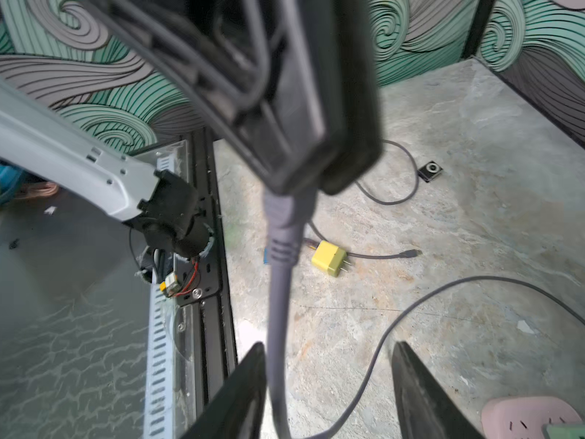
Q1. Which direction, left or right as seen in the image, should the plug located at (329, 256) be nudged to get it farther from the pink rounded power strip?
A1. left

Q2. If the plug is pushed straight away from the pink rounded power strip, which way does the plug slide in the image, right or left?
A2. left

